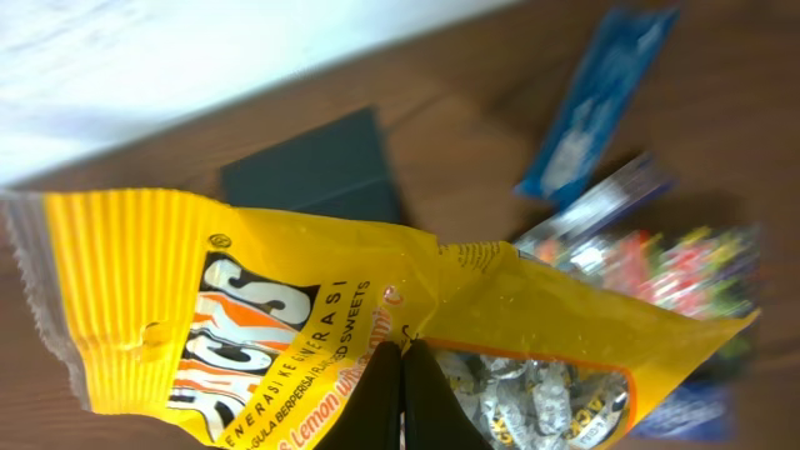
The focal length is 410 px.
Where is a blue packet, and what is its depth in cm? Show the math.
Pixel: (631, 33)
Endpoints: (571, 87), (620, 113)
Size in the image = sqrt((620 - 571)^2 + (113 - 87)^2) = 55 px
Real size: about 4.3 cm
Depth = focal length * real size / size in the image = 410 * 4.3 / 55 = 32.1 cm
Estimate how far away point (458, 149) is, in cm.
38.1
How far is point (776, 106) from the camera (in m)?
0.306
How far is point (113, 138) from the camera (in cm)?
52.9
